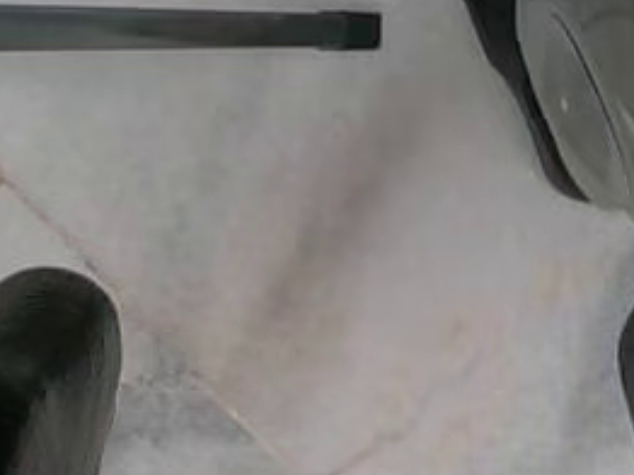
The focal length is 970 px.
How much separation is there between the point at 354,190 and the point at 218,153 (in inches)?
3.48

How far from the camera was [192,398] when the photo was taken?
64.5 cm

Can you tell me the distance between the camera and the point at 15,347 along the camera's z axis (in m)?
0.081

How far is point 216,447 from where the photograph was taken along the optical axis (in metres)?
0.651

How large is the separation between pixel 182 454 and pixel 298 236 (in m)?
0.174

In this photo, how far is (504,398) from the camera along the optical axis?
62.9 centimetres

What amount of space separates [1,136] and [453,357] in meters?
0.325

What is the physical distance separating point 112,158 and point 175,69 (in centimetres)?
7.0

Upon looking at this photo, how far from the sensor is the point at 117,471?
66.1 centimetres

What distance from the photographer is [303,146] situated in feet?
1.982

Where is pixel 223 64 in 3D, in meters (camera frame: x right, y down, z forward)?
(-0.058, -0.106, 0.597)

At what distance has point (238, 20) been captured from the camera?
19.51 inches

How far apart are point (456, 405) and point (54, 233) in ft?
0.941

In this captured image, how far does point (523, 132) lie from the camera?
59.3cm

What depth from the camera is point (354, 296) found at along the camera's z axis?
24.48 inches

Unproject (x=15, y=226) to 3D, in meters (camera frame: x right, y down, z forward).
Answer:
(-0.198, -0.007, 0.627)

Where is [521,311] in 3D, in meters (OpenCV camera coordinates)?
(0.130, 0.048, 0.616)

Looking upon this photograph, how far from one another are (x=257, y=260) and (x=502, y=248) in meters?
0.155
